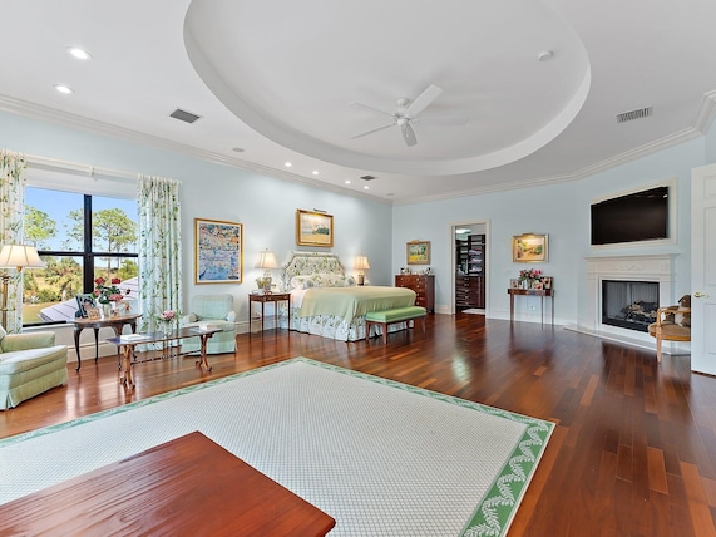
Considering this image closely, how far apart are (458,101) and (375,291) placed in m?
3.30

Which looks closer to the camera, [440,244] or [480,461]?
[480,461]

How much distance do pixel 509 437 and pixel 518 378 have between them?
1444 millimetres

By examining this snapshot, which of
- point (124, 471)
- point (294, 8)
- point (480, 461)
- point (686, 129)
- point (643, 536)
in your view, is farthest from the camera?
point (686, 129)

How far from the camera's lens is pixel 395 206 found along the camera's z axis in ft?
32.2

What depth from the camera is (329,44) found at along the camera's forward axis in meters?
3.22

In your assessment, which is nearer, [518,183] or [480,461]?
[480,461]

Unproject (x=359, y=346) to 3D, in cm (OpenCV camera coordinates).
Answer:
(2, 120, 524)

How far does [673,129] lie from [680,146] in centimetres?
42

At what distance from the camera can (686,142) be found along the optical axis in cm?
483

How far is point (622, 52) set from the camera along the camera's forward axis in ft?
9.95

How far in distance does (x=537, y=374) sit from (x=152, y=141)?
5982 millimetres

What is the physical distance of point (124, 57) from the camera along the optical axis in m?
3.09

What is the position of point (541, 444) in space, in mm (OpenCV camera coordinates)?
(1241, 1196, 2337)

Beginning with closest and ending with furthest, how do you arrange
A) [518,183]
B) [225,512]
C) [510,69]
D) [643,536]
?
[225,512]
[643,536]
[510,69]
[518,183]

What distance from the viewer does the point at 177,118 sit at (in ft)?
14.2

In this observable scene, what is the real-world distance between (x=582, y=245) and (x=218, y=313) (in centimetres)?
681

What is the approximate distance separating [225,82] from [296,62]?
976mm

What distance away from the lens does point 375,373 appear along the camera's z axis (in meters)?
3.94

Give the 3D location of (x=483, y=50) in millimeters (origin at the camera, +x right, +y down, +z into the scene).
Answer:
(1205, -2095, 3308)

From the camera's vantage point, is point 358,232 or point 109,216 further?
point 358,232

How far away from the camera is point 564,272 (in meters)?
7.15

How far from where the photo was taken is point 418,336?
5952 mm
